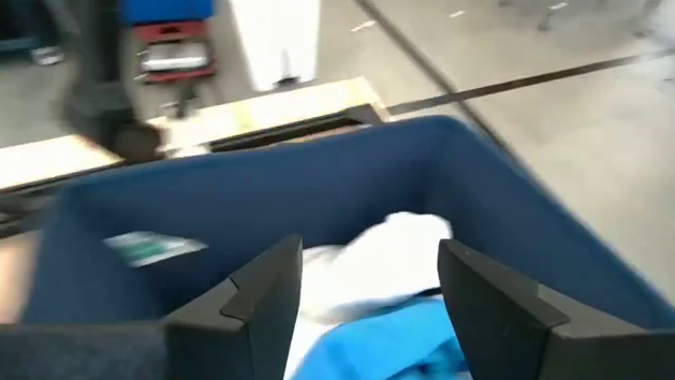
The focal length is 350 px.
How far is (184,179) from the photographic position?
0.699ft

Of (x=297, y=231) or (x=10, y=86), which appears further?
(x=10, y=86)

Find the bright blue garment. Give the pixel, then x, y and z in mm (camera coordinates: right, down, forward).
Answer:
(397, 340), at (32, 80, 183)

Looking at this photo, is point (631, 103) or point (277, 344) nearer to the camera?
point (277, 344)

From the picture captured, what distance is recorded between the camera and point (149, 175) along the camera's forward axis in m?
0.20

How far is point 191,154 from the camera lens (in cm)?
54.9

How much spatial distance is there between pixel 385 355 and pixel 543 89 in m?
2.20

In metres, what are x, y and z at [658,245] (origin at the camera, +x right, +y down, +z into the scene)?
(1.248, 0.215, 1.333)

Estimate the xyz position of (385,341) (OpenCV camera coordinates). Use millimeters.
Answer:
(25, 80, 182)

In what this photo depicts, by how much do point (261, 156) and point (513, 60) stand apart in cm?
234.5

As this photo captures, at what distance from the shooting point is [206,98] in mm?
1786

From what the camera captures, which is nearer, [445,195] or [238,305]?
[238,305]

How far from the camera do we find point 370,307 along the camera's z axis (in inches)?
8.81

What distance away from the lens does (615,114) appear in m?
1.83

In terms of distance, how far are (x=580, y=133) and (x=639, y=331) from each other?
2.07m

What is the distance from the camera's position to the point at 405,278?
0.708 feet

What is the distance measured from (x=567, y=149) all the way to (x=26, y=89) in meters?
2.70

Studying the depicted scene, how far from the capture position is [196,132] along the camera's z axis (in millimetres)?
589
